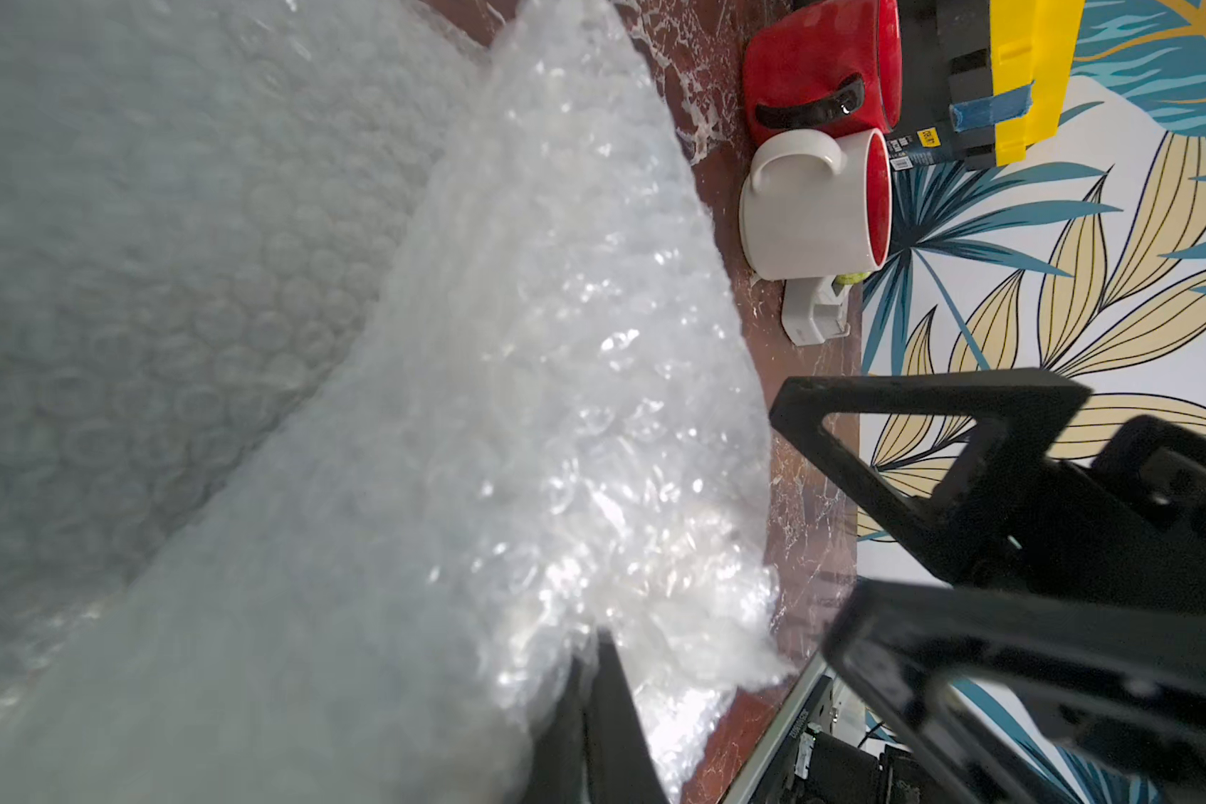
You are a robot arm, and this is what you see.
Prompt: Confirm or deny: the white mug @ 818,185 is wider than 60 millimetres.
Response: Yes

